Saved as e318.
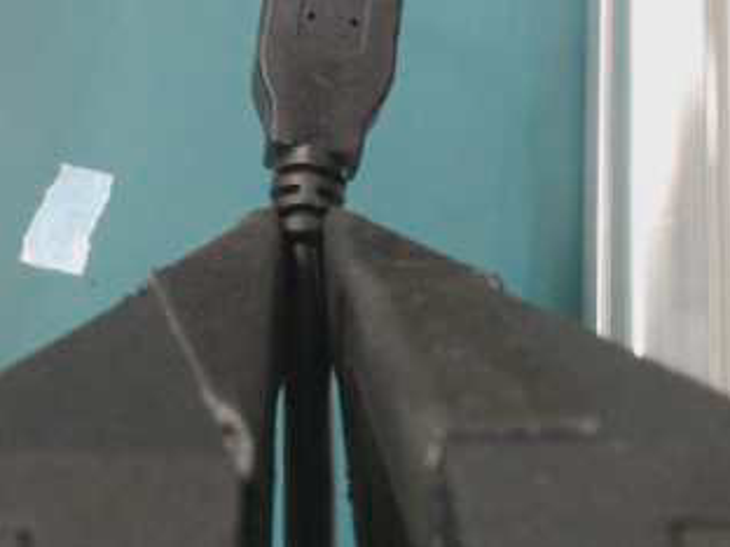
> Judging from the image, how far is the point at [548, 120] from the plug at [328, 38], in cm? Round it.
about 9 centimetres
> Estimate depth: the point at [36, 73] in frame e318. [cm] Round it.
about 24 centimetres
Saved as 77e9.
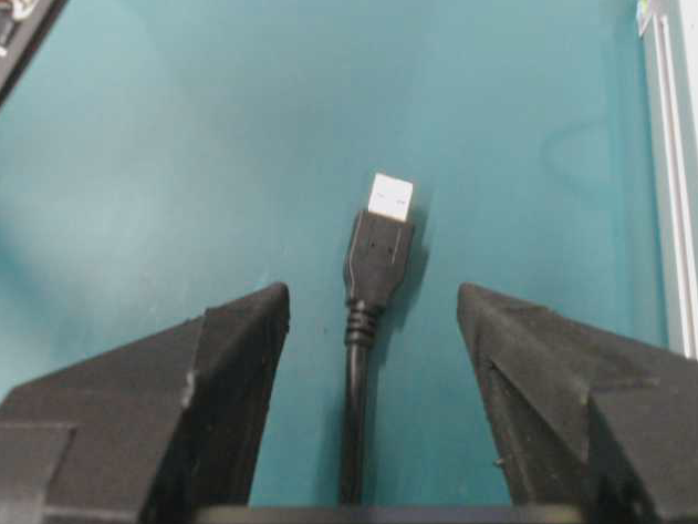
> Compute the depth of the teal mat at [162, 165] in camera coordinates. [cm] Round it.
about 21 centimetres
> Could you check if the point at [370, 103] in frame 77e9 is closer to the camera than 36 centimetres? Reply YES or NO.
YES
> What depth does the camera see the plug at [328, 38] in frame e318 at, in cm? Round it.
about 16 centimetres
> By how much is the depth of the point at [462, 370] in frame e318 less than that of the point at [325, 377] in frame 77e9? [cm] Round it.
9 centimetres
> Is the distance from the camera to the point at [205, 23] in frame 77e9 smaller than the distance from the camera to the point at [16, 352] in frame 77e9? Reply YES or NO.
NO
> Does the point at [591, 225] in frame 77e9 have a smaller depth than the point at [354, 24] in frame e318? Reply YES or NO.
NO
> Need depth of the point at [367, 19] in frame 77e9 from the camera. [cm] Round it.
about 24 centimetres
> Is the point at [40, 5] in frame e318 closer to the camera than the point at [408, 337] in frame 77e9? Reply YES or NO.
NO
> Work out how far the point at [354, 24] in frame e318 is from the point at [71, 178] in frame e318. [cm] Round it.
about 8 centimetres
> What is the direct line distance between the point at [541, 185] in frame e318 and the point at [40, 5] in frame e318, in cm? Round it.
about 9 centimetres
